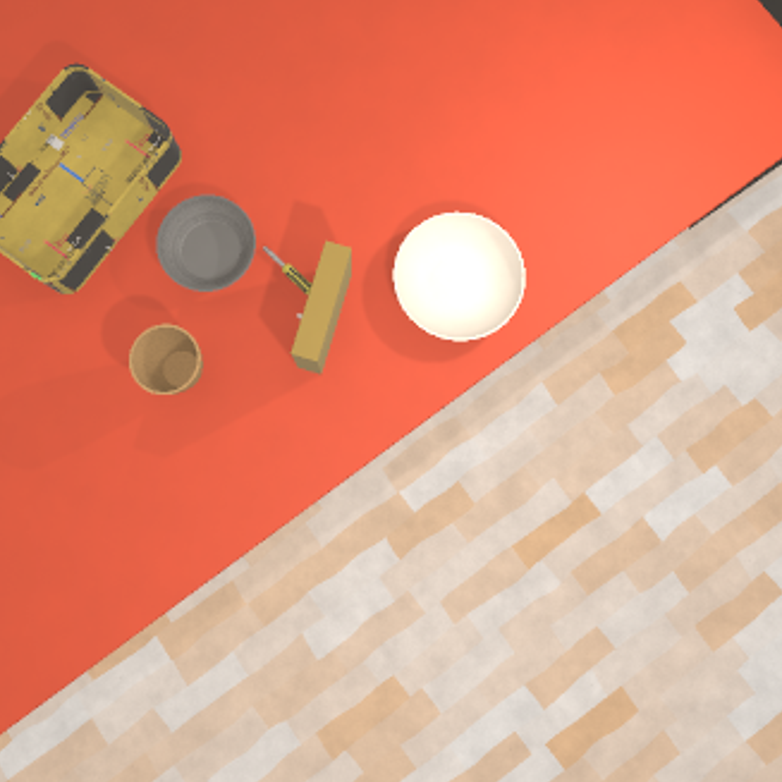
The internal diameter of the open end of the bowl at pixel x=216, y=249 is 13.6 cm.
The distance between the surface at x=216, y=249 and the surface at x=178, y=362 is 17.3 cm.
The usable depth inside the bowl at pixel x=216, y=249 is 4.1 cm.
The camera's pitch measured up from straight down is 6 degrees.
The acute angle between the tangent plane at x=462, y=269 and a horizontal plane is 1 degree.
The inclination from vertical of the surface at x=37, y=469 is 90 degrees.
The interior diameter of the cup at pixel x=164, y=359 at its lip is 8.5 cm.
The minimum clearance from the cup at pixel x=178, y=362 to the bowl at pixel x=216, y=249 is 7.0 cm.
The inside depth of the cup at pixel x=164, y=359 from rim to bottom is 10.4 cm.
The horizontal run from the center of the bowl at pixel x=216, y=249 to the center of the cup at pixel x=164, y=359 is 17.9 cm.
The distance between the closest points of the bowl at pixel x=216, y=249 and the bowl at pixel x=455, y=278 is 19.8 cm.
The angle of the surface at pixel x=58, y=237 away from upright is 90 degrees.
